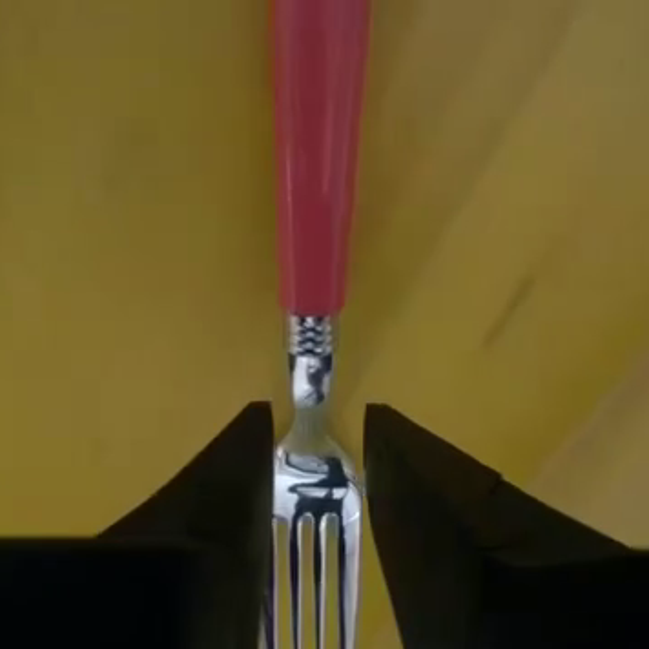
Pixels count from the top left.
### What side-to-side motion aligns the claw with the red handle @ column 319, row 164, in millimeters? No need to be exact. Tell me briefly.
Should be 3 millimeters left.

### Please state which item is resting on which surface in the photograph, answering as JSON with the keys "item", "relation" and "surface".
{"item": "fork with a red handle", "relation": "on", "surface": "yellowish-brown surface"}

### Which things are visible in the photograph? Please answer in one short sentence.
The photograph shows a fork with a red handle, a yellowish-brown surface and two black gripper fingers.

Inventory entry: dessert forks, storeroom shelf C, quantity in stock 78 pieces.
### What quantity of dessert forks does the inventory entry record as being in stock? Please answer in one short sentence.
The inventory entry records 78 pieces in stock.

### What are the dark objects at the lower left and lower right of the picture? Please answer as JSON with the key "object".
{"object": "gripper fingers"}

